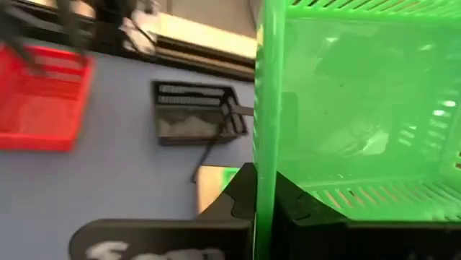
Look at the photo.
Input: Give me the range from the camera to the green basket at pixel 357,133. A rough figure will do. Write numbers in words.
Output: eighteen centimetres
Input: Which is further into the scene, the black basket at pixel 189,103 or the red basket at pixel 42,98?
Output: the black basket
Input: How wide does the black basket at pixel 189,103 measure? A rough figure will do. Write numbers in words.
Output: fourteen centimetres
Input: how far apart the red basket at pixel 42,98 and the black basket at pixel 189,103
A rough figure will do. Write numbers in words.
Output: twenty-two centimetres
